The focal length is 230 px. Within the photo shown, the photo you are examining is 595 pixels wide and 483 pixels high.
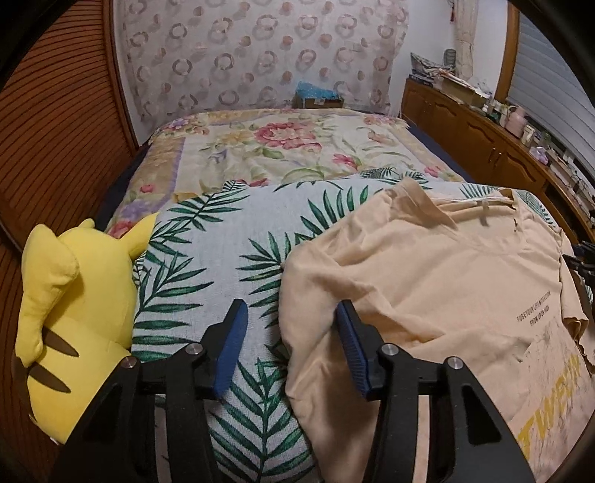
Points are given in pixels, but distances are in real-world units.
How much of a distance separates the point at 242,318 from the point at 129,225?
0.470 metres

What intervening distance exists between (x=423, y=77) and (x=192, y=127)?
1.863 m

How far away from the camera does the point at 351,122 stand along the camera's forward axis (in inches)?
38.60

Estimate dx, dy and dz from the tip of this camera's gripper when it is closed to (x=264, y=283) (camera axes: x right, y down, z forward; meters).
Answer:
(-0.016, -0.014, 0.007)

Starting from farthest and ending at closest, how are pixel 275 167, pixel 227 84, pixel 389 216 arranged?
1. pixel 227 84
2. pixel 275 167
3. pixel 389 216

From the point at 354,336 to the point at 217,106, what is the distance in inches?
74.16

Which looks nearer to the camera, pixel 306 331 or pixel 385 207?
pixel 306 331

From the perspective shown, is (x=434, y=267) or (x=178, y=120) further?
(x=178, y=120)

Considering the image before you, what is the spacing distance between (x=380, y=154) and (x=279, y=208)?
0.780 meters

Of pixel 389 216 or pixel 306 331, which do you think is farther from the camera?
pixel 389 216

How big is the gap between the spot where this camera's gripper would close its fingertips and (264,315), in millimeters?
16

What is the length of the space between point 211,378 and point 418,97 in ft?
7.275

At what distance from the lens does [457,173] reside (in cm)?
78.7

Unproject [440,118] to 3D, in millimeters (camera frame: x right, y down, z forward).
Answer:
(1152, -1018, 1290)

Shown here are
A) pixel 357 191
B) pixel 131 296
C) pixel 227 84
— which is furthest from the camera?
pixel 227 84

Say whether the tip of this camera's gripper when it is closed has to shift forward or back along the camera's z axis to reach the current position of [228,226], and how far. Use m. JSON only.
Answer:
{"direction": "forward", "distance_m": 0.034}

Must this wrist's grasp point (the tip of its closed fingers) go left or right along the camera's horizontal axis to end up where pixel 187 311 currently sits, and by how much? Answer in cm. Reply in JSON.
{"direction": "left", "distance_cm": 6.1}

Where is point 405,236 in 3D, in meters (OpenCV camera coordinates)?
(0.085, -0.010, 0.157)

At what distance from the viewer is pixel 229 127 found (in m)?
0.909

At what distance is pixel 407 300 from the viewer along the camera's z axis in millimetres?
126

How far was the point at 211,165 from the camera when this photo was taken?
682mm

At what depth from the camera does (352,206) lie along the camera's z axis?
0.179m

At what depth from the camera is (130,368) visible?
2.24 inches

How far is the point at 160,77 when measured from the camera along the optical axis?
1.144 meters

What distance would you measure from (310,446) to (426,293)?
0.376 feet

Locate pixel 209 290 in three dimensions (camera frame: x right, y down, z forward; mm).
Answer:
(-50, 25, 133)

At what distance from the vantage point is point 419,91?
1392 mm
